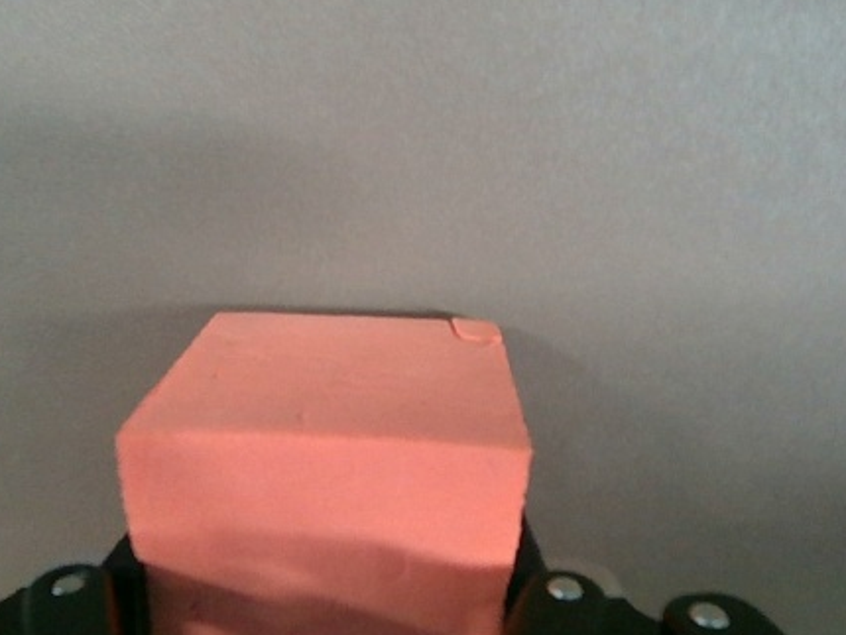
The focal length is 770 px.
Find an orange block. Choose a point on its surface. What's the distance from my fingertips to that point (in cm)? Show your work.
Where the fingertips would meet: at (340, 538), depth ≈ 16.4 cm
Orange block: at (323, 468), depth ≈ 11.1 cm
Forward = object depth - fingertip depth = 11.1 - 16.4 = -5.3 cm
Right of the fingertips ≈ 0.1 cm
Down from the fingertips ≈ -3.0 cm
Distance = √(forward² + right² + down²) = √((-5.3)² + 0.1² + (-3.0)²) = 6.1 cm
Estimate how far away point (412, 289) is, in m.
0.177
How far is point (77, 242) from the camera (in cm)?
17.6
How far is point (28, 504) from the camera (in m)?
0.189
